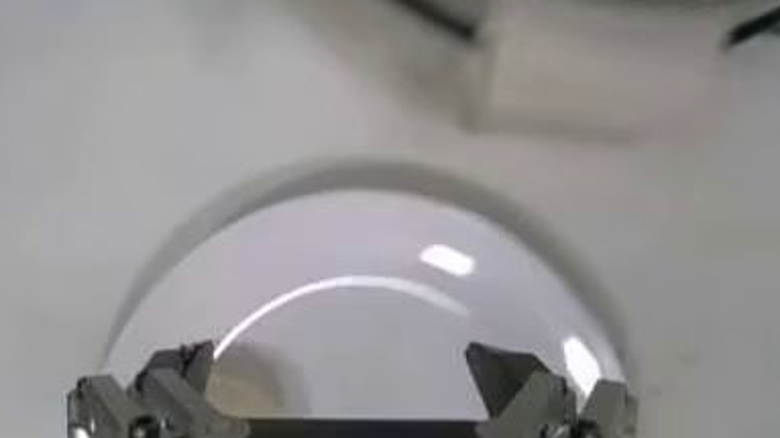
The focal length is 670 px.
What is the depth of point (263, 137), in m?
0.418
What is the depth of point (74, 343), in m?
0.394
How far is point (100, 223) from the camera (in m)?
0.406
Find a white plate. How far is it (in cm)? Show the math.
Location: (341, 292)
Endpoints: (142, 300), (588, 307)
Apparent span = √((588 − 142)² + (307 − 300)²) = 446 px
Physical span ≈ 26.0 cm
Distance = focal length × physical span / apparent span = 670 × 26.0 / 446 = 39.1 cm
